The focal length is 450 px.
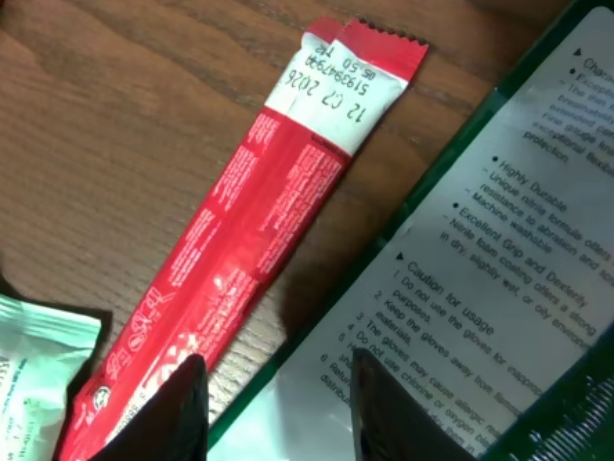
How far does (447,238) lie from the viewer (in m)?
0.116

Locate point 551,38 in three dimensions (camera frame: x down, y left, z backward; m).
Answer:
(-0.051, -0.065, -0.124)

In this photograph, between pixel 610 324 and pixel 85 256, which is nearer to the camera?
pixel 610 324

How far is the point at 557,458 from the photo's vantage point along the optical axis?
0.356ft

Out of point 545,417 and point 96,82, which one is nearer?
point 545,417

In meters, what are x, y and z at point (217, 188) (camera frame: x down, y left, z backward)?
(-0.012, 0.026, -0.126)

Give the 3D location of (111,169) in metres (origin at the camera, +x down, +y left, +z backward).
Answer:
(-0.019, 0.062, -0.137)

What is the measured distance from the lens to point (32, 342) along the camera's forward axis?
0.420 feet

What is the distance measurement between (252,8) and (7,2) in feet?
0.281

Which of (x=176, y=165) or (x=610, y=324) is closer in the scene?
(x=610, y=324)

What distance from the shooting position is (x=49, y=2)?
141 mm

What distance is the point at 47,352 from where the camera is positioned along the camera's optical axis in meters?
0.127

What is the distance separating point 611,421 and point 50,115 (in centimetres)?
17.6

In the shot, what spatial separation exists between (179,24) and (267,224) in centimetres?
7.2

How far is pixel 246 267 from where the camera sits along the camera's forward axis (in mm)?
120

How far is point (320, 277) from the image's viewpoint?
129 mm

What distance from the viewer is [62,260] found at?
13.7cm

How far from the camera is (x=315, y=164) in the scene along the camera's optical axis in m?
0.119

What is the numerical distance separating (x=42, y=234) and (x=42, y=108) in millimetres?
41

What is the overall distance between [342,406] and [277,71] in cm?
9.5
